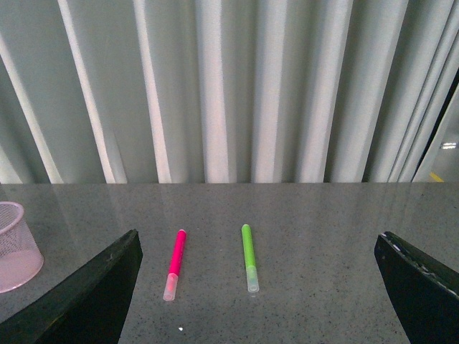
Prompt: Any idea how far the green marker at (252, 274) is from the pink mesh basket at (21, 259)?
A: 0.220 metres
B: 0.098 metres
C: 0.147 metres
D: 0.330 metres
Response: D

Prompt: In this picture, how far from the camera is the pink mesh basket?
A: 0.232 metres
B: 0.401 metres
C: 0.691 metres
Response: B

